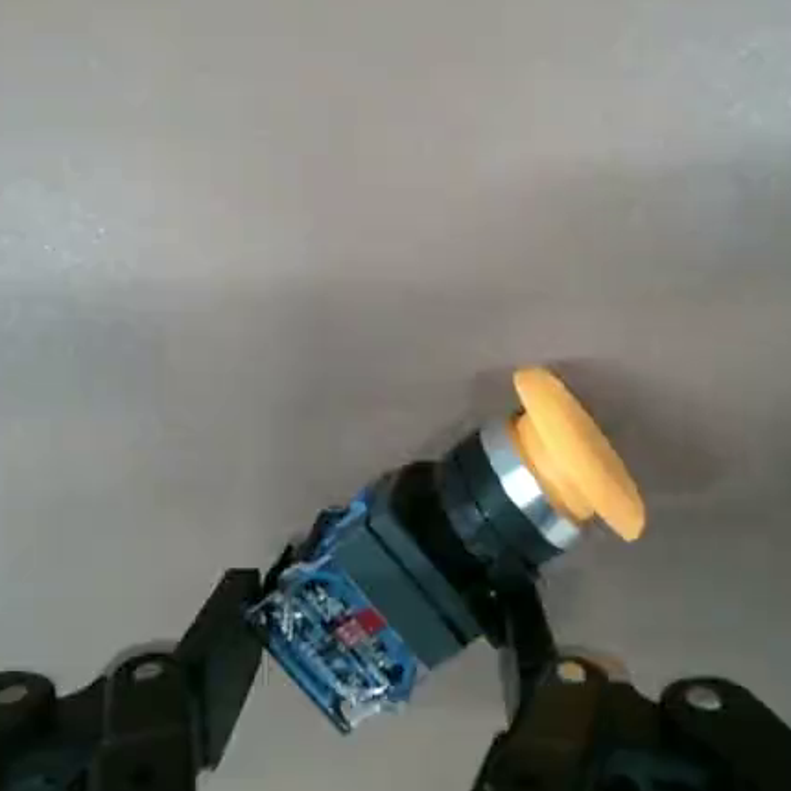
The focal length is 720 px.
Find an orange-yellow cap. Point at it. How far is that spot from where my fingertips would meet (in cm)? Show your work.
Where the fingertips would meet: pixel (381, 603), depth: about 15.6 cm
Orange-yellow cap: pixel (587, 482), depth: about 12.7 cm
Ahead = object depth - fingertip depth = 12.7 - 15.6 = -2.9 cm
Right of the fingertips: about 3.8 cm
Down from the fingertips: about -3.1 cm
Distance = sqrt(ahead^2 + right^2 + down^2) = sqrt((-2.9)^2 + 3.8^2 + (-3.1)^2) = 5.7 cm
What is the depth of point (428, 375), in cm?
15.7
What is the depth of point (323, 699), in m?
0.144
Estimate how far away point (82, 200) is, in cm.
15.4
